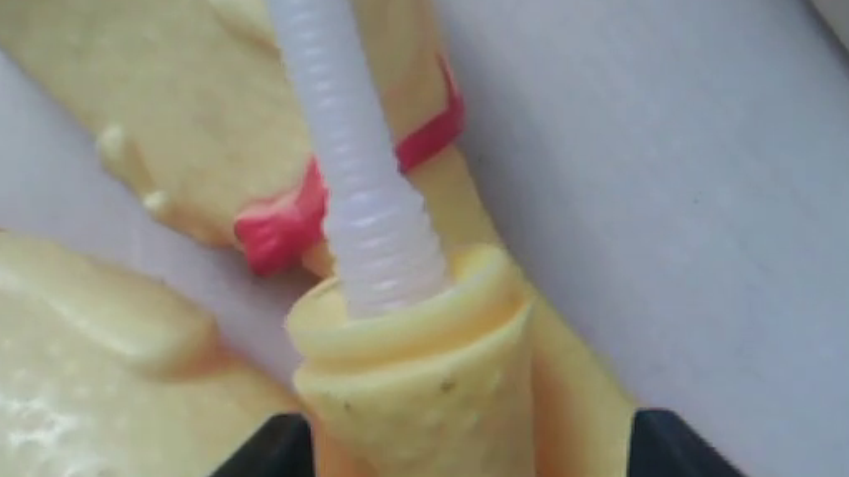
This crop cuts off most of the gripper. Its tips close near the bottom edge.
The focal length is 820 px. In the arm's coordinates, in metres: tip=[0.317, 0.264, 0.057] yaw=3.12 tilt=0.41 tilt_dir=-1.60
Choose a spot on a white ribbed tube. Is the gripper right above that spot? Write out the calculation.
White ribbed tube: pixel (391, 263)
Spot straight below the gripper: (466, 465)
Error right in the picture: about -0.012 m
Error up in the picture: about 0.031 m
Picture right, in the arm's axes = (cos(yaw), sin(yaw)) = (cos(3.12), sin(3.12)) = (-1.000, 0.022)
Picture up, in the arm's axes = (-sin(yaw), cos(yaw)) = (-0.022, -1.000)
Move = error right * picture right + error up * picture up = -0.012 * (-1.000, 0.022) + 0.031 * (-0.022, -1.000) = (0.011, -0.031) m
New position = tip + move = (0.317, 0.264) + (0.011, -0.031) = (0.328, 0.233) m
Distance to move = sqrt(0.011^2 + (-0.031)^2) = 0.033 m
Lined up (within 0.02 m)? 0.033 >= 0.02, so no
